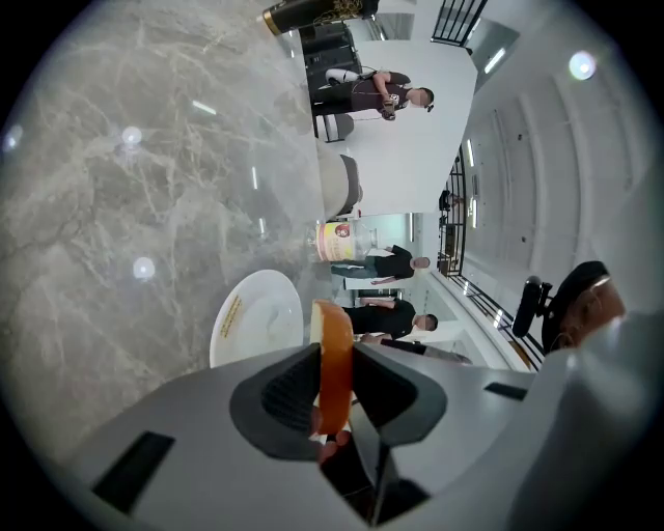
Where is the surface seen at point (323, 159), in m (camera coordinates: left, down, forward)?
(0.040, -0.378, 0.495)

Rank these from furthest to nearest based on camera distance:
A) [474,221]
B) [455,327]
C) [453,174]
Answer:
[474,221] > [453,174] > [455,327]

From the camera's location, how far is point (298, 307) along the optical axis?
8.66 inches

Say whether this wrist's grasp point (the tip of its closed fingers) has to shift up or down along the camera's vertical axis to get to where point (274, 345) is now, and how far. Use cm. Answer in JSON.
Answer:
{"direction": "down", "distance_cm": 3.9}

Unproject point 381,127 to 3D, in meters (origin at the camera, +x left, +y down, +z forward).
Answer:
(-0.785, -2.322, 2.068)

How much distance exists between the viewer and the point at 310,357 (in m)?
0.083

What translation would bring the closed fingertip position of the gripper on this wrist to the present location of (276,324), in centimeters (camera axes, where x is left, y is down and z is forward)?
(7.5, 1.6, 6.0)

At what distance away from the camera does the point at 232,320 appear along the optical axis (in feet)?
0.366

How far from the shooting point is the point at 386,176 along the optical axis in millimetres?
2376

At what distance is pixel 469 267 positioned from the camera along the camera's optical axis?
4907 mm

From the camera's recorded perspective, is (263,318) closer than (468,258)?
Yes

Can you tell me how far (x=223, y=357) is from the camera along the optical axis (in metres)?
0.096

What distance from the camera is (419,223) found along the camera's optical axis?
4190mm

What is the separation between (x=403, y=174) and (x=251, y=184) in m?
2.894

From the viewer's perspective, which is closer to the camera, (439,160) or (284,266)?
(284,266)

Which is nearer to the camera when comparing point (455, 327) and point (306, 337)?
point (306, 337)

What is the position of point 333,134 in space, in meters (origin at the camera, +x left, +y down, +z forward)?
(0.016, -2.137, 2.120)

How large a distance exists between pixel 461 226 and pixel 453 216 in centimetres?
42.6

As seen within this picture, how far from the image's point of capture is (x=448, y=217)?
4019 millimetres

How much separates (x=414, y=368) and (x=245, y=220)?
174 millimetres

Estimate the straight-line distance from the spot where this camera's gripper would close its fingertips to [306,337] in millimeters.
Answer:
186

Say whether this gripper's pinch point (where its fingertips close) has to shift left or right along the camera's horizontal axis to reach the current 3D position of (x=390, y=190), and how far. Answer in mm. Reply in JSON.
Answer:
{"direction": "right", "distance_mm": 954}

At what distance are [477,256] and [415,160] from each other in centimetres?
527.0

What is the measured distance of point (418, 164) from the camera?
2205 mm

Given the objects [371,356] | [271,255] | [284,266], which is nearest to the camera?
[371,356]

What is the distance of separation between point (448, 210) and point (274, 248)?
5.310 meters

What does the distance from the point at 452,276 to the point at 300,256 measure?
5.342 meters
